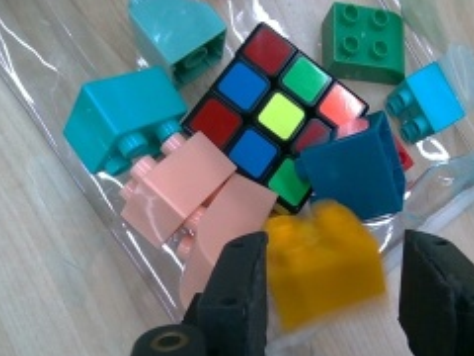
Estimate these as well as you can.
width of the blue brick near column 423, row 103 in scene: 3.0 cm.
